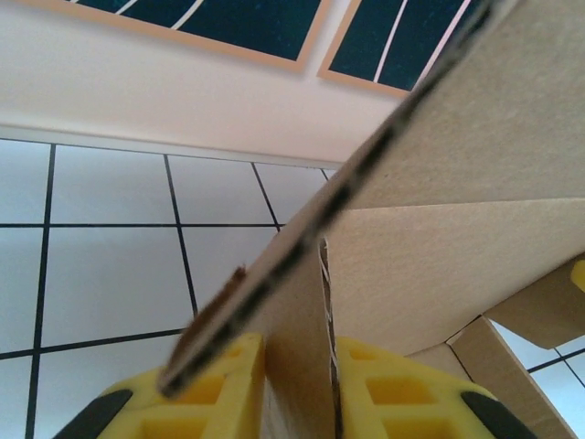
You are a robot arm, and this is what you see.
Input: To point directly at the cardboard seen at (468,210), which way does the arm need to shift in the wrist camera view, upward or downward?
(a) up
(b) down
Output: (a) up
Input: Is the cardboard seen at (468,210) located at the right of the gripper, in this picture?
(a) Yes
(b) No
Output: (a) Yes
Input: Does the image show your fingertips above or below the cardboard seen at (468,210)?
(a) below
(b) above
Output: (a) below
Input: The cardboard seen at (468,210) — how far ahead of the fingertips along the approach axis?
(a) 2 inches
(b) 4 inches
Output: (a) 2 inches
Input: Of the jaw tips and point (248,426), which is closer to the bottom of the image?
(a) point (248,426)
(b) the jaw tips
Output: (a) point (248,426)
